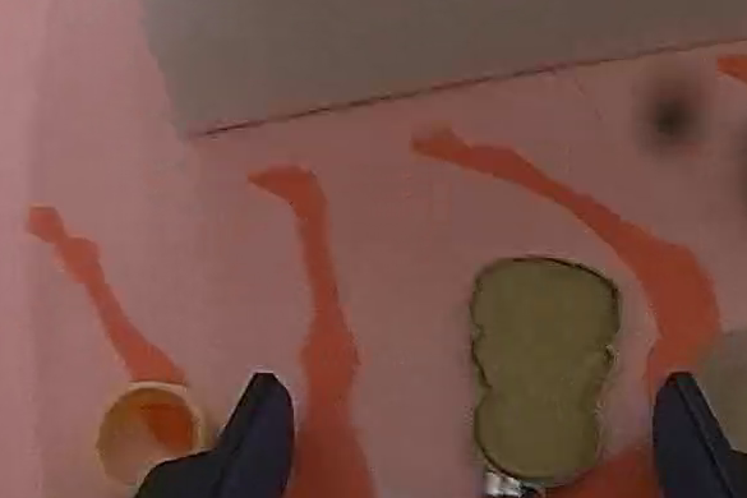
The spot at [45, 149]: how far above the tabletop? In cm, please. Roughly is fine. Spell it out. Zero centimetres
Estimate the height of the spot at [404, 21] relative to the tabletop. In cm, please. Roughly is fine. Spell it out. Two centimetres
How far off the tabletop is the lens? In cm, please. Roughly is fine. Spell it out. Twelve centimetres
